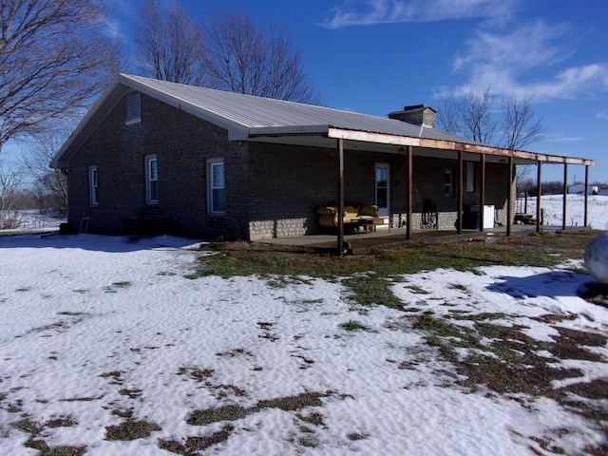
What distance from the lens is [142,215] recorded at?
15234 millimetres

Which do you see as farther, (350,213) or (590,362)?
(350,213)

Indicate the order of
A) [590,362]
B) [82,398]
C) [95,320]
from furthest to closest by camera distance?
[95,320] > [590,362] > [82,398]

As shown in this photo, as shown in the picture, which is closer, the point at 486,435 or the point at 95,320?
the point at 486,435

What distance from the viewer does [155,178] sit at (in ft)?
49.1

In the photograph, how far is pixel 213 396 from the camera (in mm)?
3789

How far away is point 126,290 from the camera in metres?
7.37

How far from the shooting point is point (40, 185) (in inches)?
1614

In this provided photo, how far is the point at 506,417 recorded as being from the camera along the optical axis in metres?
3.56

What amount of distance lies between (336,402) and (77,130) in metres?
16.3

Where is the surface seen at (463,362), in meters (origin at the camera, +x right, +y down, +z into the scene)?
(1.51, 1.28, 4.62)

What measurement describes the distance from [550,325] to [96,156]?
51.9ft

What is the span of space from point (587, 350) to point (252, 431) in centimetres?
385

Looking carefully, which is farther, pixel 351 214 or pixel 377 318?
pixel 351 214

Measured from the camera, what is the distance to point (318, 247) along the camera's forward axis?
34.3 feet

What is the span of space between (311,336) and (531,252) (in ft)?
26.6

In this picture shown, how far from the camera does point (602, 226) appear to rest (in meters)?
25.4

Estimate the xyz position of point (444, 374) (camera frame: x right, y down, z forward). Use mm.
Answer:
(1243, 1302, 4312)

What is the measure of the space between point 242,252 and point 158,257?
5.81ft

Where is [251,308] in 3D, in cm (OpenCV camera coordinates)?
(-69, 105, 634)

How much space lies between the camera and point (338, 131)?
9320mm

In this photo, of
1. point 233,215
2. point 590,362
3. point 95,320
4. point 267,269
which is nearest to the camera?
point 590,362

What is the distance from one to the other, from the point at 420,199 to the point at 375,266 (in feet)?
31.0
